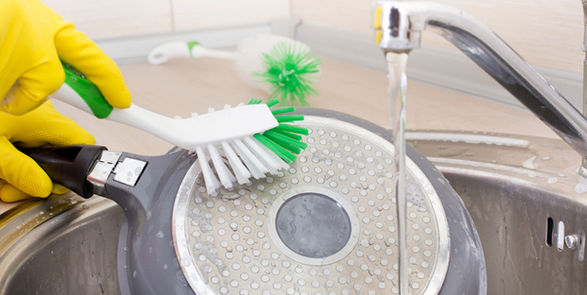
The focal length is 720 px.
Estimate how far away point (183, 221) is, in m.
0.493
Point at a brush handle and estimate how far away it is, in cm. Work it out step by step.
Pixel: (104, 110)
Edges: (62, 85), (176, 139)
Apparent span = √((176 - 62)² + (139 - 85)²) = 126 px
True span ≈ 8.7 cm
Distance from the camera = focal length · true span / apparent span = 720 · 8.7 / 126 = 49.7 cm
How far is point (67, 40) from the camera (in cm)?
46.8
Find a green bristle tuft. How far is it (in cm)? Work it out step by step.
Pixel: (290, 73)
Edges: (276, 44), (308, 105)
Apparent span = √((308 - 276)² + (105 - 44)²) = 69 px
True span ≈ 7.7 cm
Distance from the camera = focal length · true span / apparent span = 720 · 7.7 / 69 = 80.3 cm
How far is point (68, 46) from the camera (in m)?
0.469
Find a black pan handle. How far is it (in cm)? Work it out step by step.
Pixel: (68, 165)
Edges: (17, 147), (89, 172)
Apparent span = √((89 - 17)² + (172 - 147)²) = 76 px
True span ≈ 5.9 cm
Distance from the camera = focal length · true span / apparent span = 720 · 5.9 / 76 = 55.9 cm
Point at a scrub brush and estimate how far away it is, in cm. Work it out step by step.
Pixel: (208, 132)
Edges: (54, 94), (298, 153)
Apparent span = √((298 - 54)² + (153 - 94)²) = 251 px
True span ≈ 18.4 cm
Distance from the camera = focal length · true span / apparent span = 720 · 18.4 / 251 = 52.8 cm
